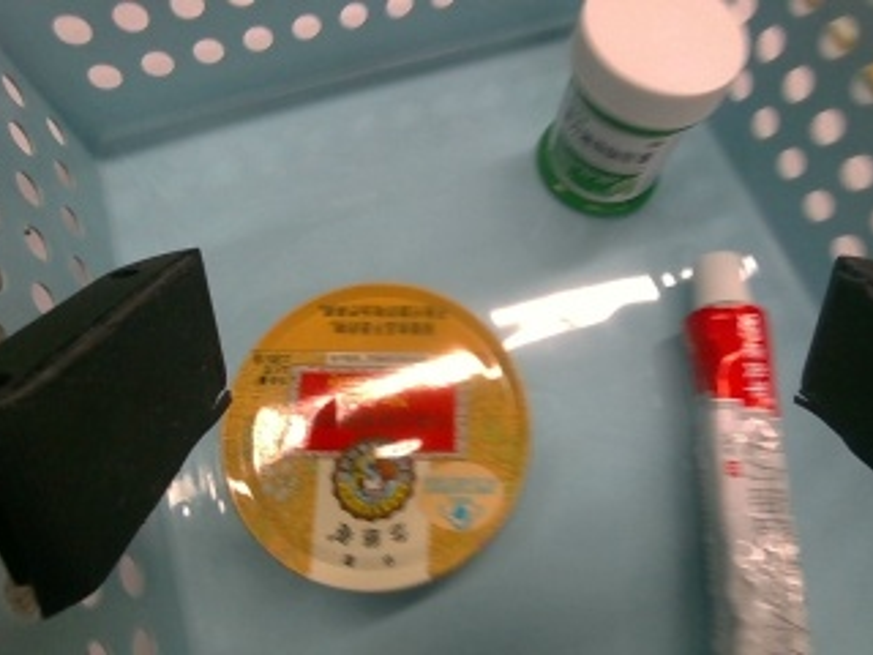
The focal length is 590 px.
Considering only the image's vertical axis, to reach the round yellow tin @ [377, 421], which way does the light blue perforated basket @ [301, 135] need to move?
down
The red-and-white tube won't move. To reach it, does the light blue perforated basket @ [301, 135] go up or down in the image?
down
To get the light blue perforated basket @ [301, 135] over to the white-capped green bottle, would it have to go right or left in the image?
right
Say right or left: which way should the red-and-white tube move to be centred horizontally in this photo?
left
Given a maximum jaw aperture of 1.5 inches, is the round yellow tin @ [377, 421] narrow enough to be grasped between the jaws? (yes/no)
no
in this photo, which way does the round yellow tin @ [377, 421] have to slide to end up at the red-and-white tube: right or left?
right
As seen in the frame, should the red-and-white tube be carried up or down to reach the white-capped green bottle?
up
